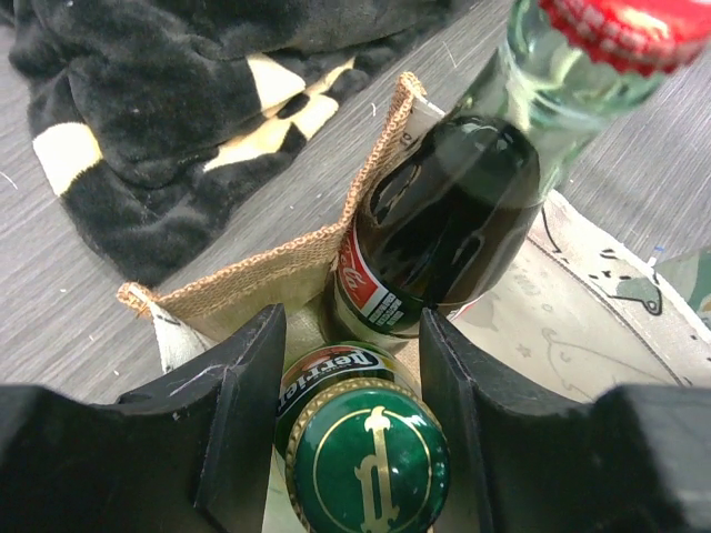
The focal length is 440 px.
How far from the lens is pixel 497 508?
0.231ft

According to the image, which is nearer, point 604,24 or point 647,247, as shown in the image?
point 604,24

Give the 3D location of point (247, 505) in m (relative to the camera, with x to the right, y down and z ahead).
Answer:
(-0.024, 0.054, 0.097)

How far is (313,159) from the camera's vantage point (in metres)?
0.321

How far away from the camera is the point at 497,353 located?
0.262 m

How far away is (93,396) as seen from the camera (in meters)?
0.254

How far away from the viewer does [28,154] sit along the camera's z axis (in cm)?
29.1

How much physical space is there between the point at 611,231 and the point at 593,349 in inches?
7.17

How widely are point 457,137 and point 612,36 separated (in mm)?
42

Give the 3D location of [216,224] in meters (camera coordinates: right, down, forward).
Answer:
(-0.090, -0.028, 0.282)

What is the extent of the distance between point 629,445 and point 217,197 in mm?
275

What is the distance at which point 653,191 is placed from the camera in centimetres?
35.7

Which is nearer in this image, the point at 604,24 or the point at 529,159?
the point at 604,24

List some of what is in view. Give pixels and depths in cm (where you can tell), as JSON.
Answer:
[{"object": "tan canvas bag", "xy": [256, 272], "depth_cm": 14.8}, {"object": "dark cola bottle", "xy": [444, 222], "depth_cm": 11.3}, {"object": "green glass bottle", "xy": [369, 464]}]

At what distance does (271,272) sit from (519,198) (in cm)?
8.7

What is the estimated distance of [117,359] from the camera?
10.29 inches

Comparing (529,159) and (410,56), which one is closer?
(529,159)

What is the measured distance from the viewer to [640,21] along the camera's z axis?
0.195 ft
